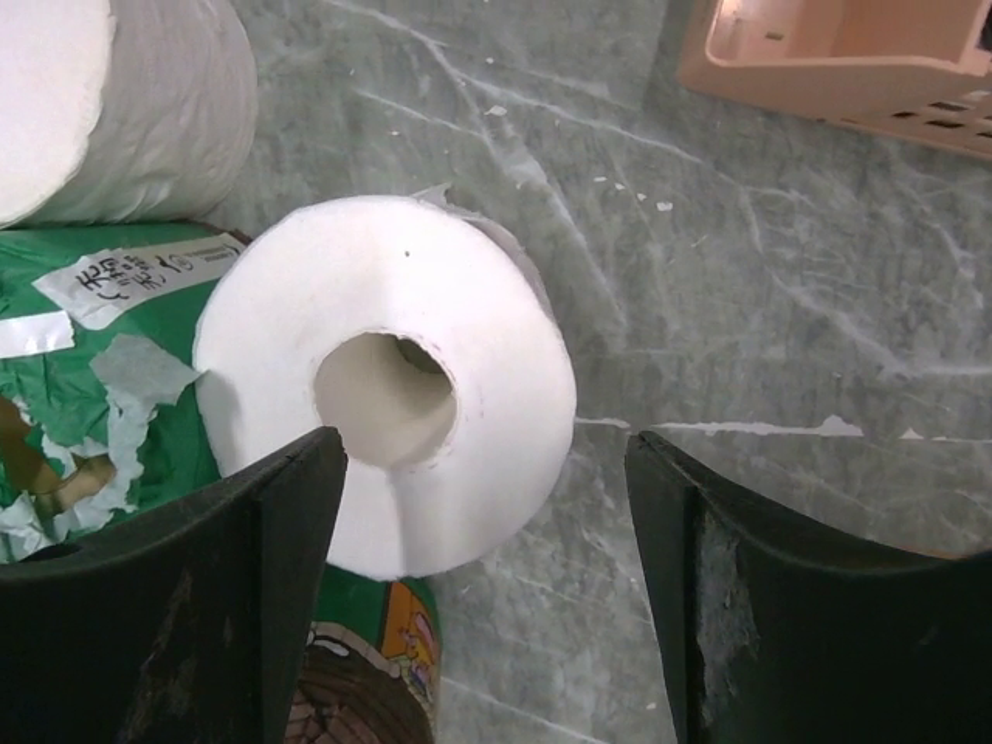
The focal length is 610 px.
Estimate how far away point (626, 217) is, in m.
0.268
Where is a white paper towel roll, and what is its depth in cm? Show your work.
Location: (453, 417)
Opposite edges: (239, 261), (539, 505)
Size in the image = sqrt((539 - 239)^2 + (505 - 261)^2) = 387 px
Physical size: about 10.5 cm
Depth = focal length * physical size / size in the image = 610 * 10.5 / 387 = 16.6 cm
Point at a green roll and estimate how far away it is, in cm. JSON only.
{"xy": [101, 303], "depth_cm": 16.1}
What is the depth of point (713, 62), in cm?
21.5
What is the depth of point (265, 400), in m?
0.166
